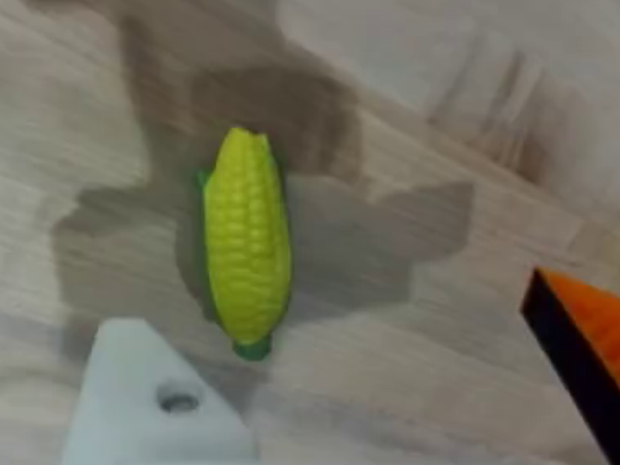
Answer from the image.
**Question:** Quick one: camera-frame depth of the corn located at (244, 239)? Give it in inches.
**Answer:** 8.6 inches

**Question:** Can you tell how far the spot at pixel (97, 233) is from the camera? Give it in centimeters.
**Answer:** 22.7 centimeters

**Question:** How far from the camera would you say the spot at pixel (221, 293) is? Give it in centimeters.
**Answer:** 22.6 centimeters

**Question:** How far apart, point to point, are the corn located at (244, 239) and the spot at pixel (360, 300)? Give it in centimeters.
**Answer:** 8.6 centimeters

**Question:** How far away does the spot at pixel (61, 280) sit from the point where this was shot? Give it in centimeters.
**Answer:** 22.7 centimeters

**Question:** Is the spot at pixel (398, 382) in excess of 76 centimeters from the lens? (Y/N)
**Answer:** N

